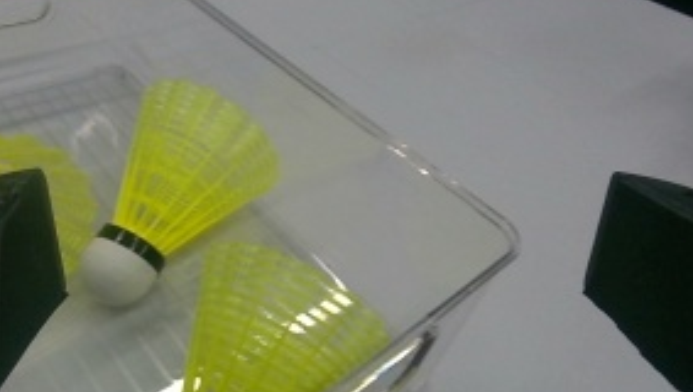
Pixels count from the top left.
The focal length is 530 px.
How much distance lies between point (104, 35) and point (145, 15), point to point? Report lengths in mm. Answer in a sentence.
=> The segment joining point (104, 35) and point (145, 15) has a length of 46 mm.
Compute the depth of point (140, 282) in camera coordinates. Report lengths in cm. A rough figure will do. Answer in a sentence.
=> Seen from the camera, point (140, 282) lies at a depth of 18 cm.
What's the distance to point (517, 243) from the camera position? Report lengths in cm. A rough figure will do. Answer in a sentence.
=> Point (517, 243) lies at roughly 15 cm from the camera.
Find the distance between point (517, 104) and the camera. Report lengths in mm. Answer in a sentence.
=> The distance from the camera to point (517, 104) is 377 mm.
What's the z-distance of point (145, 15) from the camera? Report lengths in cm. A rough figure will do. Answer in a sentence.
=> The distance between the lens and point (145, 15) is 26 cm.
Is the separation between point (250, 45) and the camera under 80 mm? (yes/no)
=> No.
